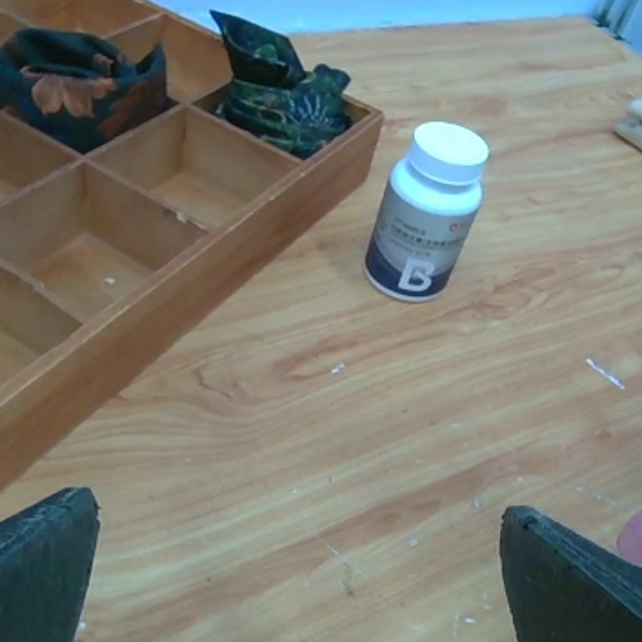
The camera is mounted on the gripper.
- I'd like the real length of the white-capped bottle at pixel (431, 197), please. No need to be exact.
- Approx. 9 cm
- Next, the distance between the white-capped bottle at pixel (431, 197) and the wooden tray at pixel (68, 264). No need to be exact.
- Approx. 19 cm
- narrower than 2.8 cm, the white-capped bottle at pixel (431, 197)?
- No
